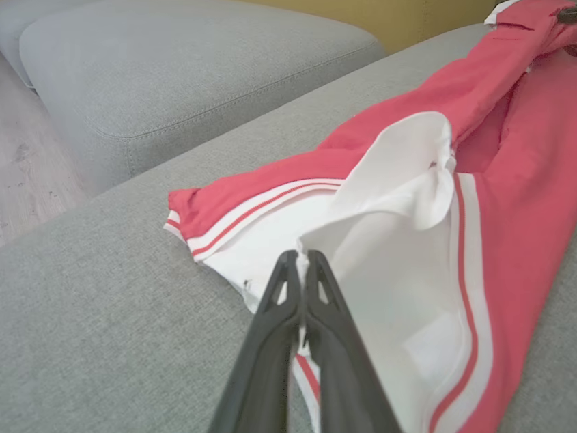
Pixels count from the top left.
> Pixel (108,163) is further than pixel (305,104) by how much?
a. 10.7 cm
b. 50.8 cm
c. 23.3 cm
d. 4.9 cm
a
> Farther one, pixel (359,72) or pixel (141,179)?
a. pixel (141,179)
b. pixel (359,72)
b
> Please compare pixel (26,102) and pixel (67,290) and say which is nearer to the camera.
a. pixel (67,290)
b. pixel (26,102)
a
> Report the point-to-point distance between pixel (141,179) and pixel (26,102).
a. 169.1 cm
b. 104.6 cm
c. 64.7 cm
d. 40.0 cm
a
